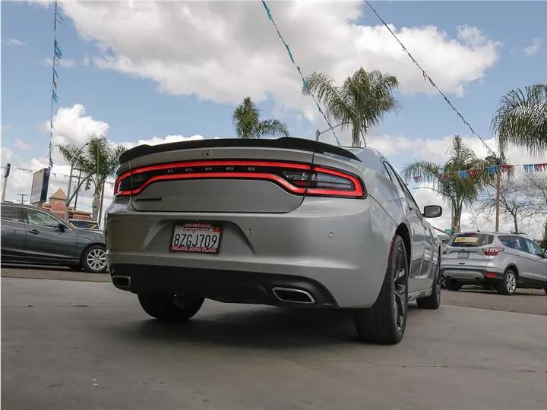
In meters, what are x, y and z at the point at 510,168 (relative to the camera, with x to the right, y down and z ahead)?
(9.86, -1.53, 22.83)

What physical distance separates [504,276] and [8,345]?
10.9m

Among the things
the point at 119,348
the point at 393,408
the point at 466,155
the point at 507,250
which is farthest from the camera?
the point at 466,155

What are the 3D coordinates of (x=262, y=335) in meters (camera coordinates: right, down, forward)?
(-0.08, 0.98, 4.14)

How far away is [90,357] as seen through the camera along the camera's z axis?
3.08 meters

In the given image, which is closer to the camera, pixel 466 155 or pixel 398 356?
pixel 398 356

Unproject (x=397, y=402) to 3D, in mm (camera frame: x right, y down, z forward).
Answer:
(596, 950, 2639)

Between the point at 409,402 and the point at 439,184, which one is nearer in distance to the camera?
the point at 409,402

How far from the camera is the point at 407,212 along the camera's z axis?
4625 mm

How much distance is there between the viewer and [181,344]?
359 centimetres

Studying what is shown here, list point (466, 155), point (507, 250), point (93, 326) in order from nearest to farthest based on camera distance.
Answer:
point (93, 326)
point (507, 250)
point (466, 155)

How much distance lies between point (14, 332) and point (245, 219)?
5.73 ft

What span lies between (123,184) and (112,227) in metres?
0.34

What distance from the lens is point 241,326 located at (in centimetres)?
451

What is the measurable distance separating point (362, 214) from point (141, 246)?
143 cm

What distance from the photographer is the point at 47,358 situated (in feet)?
9.75

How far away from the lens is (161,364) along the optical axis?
3000 mm

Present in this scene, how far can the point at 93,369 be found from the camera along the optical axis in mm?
2820

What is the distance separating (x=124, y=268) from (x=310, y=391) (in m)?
1.57

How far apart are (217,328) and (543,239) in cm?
3057

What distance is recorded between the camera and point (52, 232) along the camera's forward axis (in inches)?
453

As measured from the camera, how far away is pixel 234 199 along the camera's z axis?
3.36m

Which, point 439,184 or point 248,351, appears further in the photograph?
point 439,184
